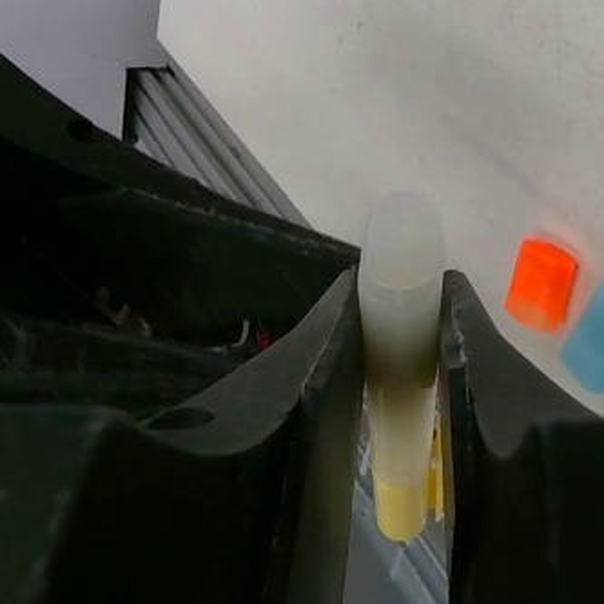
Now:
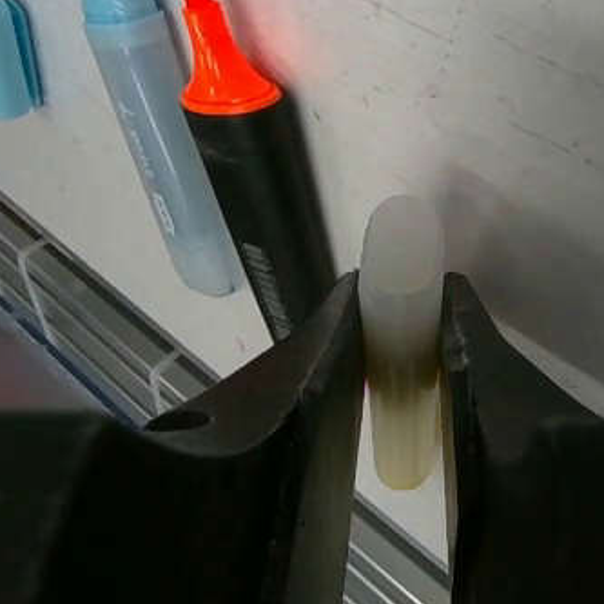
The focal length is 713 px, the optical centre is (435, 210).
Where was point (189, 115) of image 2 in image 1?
out of view
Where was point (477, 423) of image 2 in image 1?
on the gripper
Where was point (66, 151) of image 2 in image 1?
out of view
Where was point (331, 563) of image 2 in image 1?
on the gripper
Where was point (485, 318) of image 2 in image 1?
on the gripper
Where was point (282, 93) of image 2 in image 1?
out of view
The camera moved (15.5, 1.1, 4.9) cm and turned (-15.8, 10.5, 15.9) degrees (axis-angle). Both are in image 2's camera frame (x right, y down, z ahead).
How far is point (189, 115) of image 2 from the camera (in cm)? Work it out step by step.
In image 1: out of view, so can't triangulate
Estimated depth ≈ 15.5 cm
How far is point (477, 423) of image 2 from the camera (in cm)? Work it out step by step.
In image 1: it moves with the camera, so can't triangulate
Estimated depth ≈ 7.4 cm
